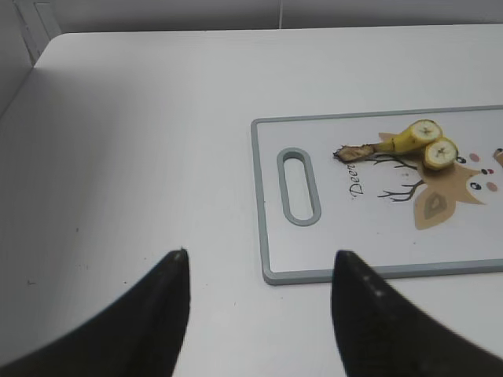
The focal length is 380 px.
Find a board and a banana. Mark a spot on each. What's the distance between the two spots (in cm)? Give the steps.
Board: pixel (414, 223), depth: about 39.7 cm
Banana: pixel (441, 153), depth: about 42.4 cm
Difference in the image plane: about 8.4 cm
Depth difference = 42.4 - 39.7 = 2.7 cm
Distance = sqrt(difference in the image plane^2 + depth difference^2) = sqrt(8.4^2 + 2.7^2) = 8.8 cm
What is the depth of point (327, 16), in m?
0.688
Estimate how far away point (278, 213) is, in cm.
40.9
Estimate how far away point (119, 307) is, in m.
0.084
